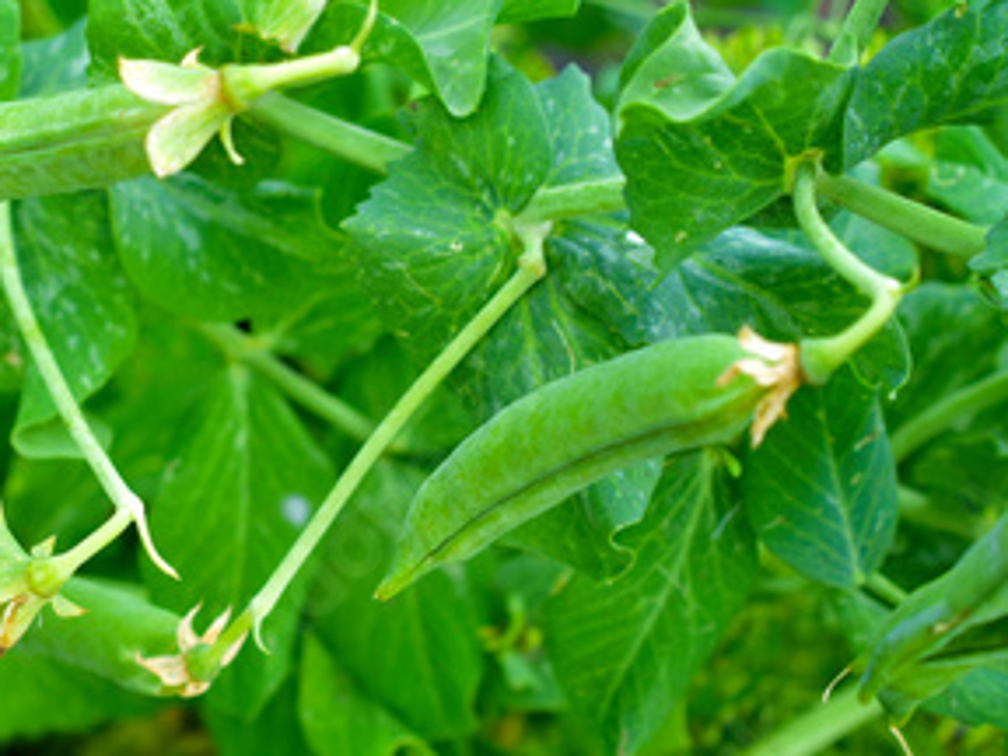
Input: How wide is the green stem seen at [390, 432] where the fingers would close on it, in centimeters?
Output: About 0.3 cm across.
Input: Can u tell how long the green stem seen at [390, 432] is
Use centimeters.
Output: 7.2 cm end to end.
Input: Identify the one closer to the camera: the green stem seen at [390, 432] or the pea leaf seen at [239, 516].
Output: Should be the green stem.
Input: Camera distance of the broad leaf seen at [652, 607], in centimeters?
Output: Depth: 28.0 cm.
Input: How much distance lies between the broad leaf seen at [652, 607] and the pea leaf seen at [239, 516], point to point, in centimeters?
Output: Roughly 6.9 cm in a straight line.
